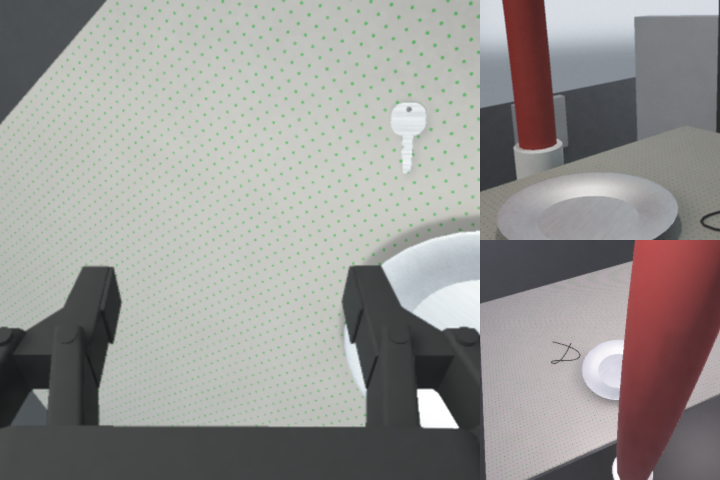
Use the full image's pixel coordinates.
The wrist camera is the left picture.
depth from camera for the point at [455, 51]
In m, please. Use a full sentence.

The depth of the point at [455, 51] is 0.351 m.

Could you estimate how far the point at [165, 397] is from the camera (m)? Use a full sentence.

The camera's distance to the point at [165, 397] comes out to 0.622 m.

Who's closer to the camera, the point at [3, 261] or the key at [408, 127]? Use a full sentence.

Between the point at [3, 261] and the key at [408, 127], the one that comes first in depth is the key at [408, 127].

Okay, the point at [163, 267] versus the point at [464, 242]: which one's closer to the camera? Use a full sentence.

For the point at [163, 267] versus the point at [464, 242], closer to the camera is the point at [464, 242].

What's the camera depth reading for the point at [12, 288] (m)? Use a full sentence.

The photo places the point at [12, 288] at a depth of 0.653 m.

